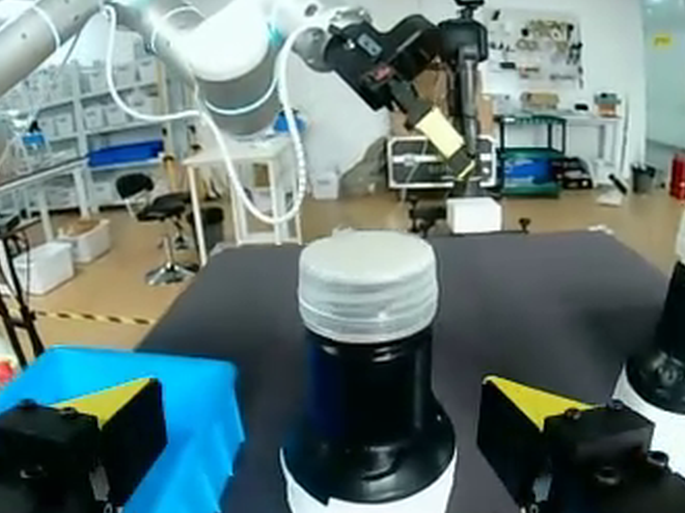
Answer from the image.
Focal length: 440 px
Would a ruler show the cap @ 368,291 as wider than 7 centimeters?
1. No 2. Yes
1.

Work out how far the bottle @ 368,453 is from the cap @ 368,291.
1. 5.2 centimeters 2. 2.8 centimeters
1.

